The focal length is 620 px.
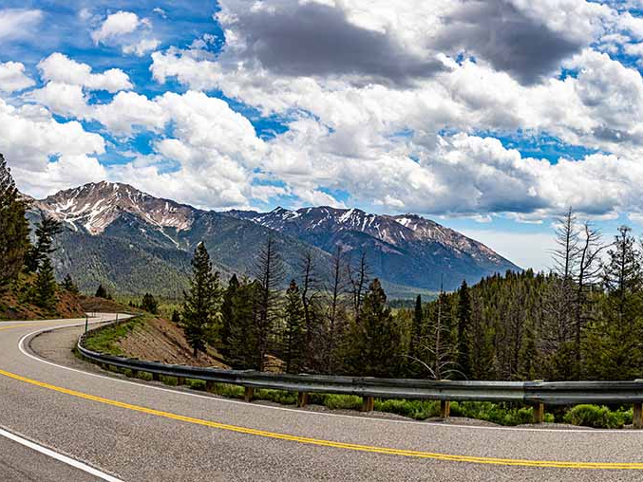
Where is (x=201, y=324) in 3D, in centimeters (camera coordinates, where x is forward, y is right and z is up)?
(7170, -1362, -963)

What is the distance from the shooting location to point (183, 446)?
28.6 ft

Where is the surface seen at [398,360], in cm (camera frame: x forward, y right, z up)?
(5875, 735, -1135)

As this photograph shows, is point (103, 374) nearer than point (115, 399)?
No

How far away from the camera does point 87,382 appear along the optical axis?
16.2 meters

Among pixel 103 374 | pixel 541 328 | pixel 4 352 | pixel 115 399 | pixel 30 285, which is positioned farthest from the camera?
pixel 30 285

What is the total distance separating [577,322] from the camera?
119 ft

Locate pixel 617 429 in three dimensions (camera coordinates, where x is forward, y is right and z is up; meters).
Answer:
(10.54, 5.14, -3.27)

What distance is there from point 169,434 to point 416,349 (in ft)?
176

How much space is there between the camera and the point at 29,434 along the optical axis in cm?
933

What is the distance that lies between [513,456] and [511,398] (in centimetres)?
321

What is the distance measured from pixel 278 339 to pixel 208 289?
10244 mm

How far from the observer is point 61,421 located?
10369 mm

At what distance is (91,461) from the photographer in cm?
780

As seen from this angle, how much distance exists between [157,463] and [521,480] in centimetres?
436

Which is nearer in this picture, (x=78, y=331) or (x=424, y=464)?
(x=424, y=464)

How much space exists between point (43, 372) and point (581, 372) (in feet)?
95.8

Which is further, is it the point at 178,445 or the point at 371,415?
the point at 371,415

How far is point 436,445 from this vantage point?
8917 mm

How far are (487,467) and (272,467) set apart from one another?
8.62 ft

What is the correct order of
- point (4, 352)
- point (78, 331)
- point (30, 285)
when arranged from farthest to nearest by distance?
1. point (30, 285)
2. point (78, 331)
3. point (4, 352)

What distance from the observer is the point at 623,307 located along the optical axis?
1481 inches

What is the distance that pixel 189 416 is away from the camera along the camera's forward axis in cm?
1131
